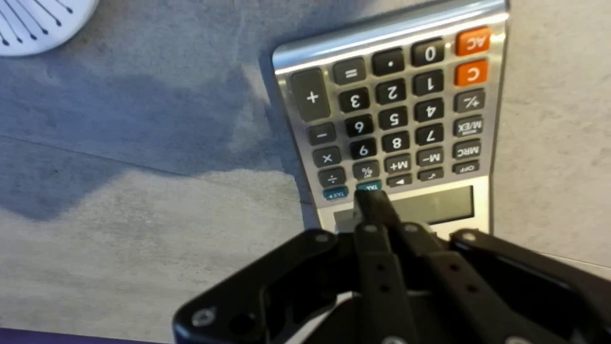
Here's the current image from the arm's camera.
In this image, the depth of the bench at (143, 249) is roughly 244 mm.
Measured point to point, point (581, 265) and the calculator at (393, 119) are 235 mm apart.
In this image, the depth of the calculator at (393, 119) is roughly 168 mm.
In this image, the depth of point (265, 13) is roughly 148 mm.
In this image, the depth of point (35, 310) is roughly 289 mm.
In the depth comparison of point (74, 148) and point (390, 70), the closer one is point (390, 70).
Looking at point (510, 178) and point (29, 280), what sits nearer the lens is point (510, 178).
